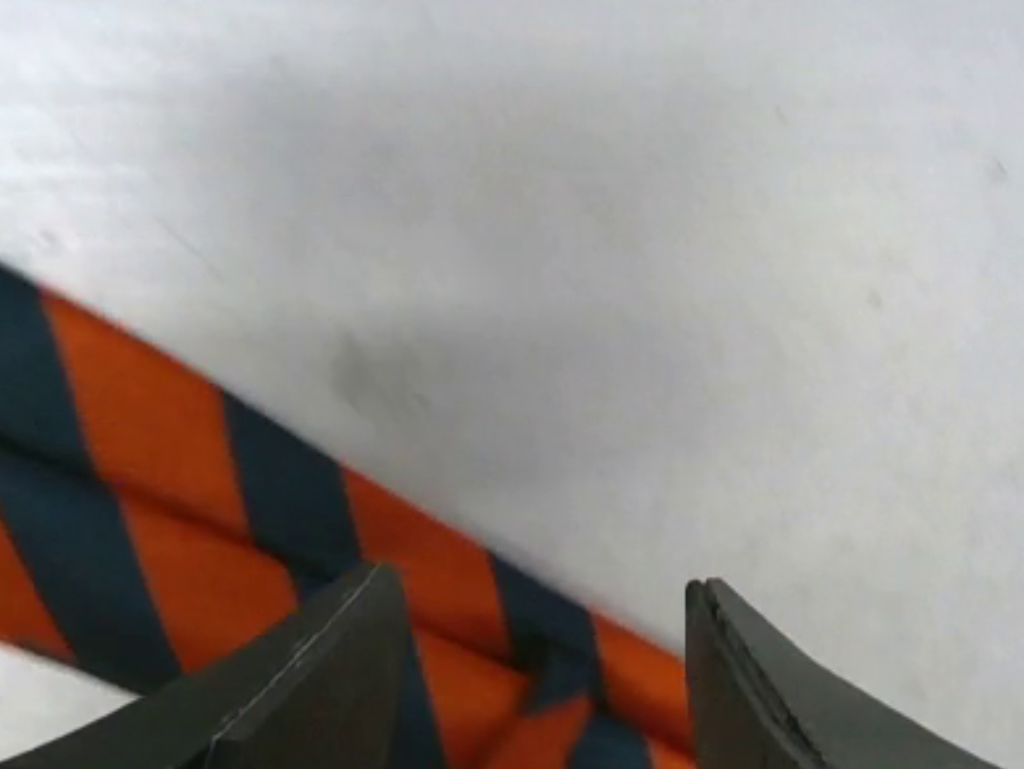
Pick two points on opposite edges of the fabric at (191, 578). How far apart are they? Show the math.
Real span ≈ 5.8 cm
Edge pixels: (131, 688), (276, 426)
Span in pixels = √((276 − 131)² + (688 − 426)²) = 299 px
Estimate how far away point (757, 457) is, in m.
0.223
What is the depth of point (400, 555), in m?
0.205
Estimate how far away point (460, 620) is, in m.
0.213
